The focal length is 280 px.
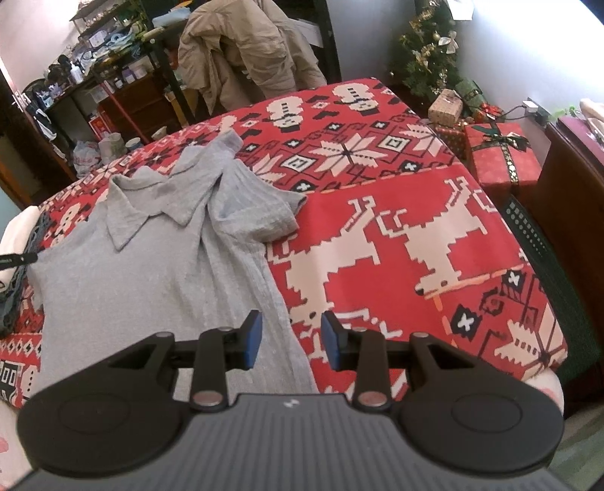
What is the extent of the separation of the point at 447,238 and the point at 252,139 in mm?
323

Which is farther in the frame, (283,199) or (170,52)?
(170,52)

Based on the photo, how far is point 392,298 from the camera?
0.21 m

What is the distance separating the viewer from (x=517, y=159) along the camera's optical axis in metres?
0.60

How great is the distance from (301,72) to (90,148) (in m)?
1.85

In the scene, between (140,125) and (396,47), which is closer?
(396,47)

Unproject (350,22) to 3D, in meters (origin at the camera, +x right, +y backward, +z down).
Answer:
(0.321, -1.105, -1.211)

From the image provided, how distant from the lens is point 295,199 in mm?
297

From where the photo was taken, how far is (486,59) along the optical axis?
76.0 centimetres

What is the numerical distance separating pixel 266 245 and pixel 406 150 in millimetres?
212

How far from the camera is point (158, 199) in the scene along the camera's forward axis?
0.38m

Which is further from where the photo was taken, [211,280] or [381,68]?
[381,68]

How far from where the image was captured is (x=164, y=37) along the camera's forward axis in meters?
1.13

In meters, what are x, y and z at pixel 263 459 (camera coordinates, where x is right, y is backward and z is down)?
(-0.005, -0.038, 0.036)

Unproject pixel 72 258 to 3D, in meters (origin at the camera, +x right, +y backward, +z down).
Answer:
(-0.358, -0.356, 0.017)

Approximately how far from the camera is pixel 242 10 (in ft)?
2.40

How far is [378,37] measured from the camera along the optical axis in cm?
116.9

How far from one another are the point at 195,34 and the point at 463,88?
1.13m

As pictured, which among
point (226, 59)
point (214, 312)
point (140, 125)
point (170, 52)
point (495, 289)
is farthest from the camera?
point (140, 125)

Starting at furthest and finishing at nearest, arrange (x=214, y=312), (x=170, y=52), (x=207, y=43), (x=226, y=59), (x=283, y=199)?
(x=170, y=52) > (x=226, y=59) > (x=207, y=43) > (x=283, y=199) > (x=214, y=312)

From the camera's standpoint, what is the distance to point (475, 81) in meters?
0.91

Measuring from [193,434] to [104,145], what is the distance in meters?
2.24

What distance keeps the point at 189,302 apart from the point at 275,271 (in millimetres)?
90
